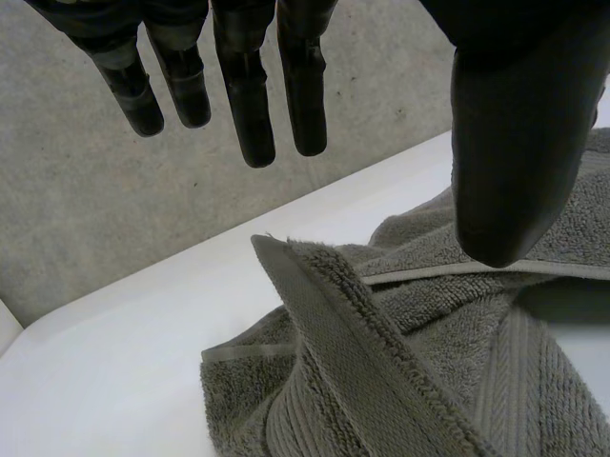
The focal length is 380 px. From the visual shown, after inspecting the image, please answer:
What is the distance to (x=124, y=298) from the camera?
0.55 m

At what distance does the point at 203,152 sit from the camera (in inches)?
25.70

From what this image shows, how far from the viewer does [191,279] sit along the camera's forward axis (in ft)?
1.71

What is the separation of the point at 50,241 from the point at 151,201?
0.17 meters

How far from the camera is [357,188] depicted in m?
0.63

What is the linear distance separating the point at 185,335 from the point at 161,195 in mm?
346

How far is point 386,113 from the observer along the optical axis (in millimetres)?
740

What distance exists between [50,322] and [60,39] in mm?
433

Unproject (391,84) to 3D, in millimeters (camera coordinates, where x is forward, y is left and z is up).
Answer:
(727, -166, 288)

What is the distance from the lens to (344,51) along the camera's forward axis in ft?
2.25

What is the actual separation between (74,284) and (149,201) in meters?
0.19

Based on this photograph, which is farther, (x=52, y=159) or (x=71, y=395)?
(x=52, y=159)

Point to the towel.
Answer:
[381, 362]

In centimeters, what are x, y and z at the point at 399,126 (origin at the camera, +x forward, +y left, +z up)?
(75.5, -19.0, 21.4)

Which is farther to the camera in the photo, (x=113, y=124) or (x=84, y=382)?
(x=113, y=124)

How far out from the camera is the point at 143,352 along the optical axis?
0.38 meters

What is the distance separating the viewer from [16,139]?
22.26 inches
